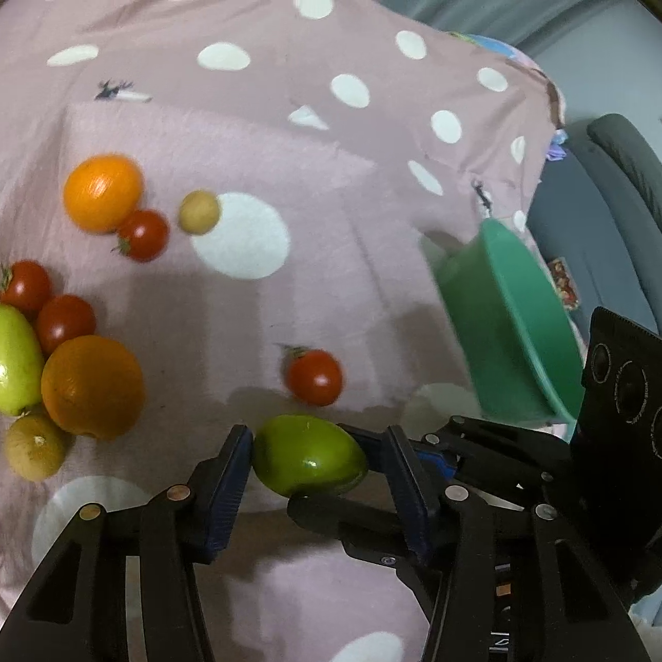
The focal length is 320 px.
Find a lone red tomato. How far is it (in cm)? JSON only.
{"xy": [315, 377], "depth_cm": 15.4}
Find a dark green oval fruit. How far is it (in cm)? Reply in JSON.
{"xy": [309, 454], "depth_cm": 10.4}
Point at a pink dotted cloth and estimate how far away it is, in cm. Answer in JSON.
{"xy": [270, 129], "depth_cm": 20.5}
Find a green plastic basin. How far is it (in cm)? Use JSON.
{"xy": [501, 318], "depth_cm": 18.3}
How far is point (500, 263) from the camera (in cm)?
30.5
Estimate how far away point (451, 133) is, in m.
0.45
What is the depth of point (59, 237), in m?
0.12
